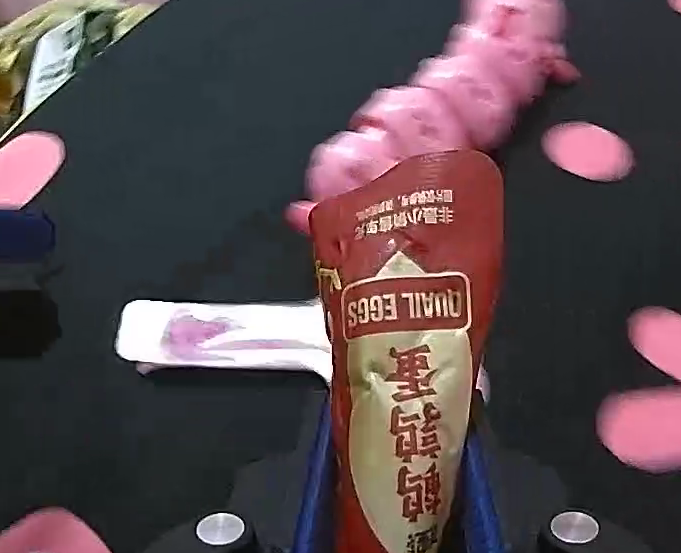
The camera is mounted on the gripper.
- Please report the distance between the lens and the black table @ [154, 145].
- 23.8 cm
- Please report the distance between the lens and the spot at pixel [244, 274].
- 19.1 cm
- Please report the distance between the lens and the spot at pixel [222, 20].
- 29.5 cm
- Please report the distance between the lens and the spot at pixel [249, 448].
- 15.6 cm
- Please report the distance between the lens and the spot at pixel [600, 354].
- 15.7 cm
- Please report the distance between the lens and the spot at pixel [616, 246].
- 17.8 cm
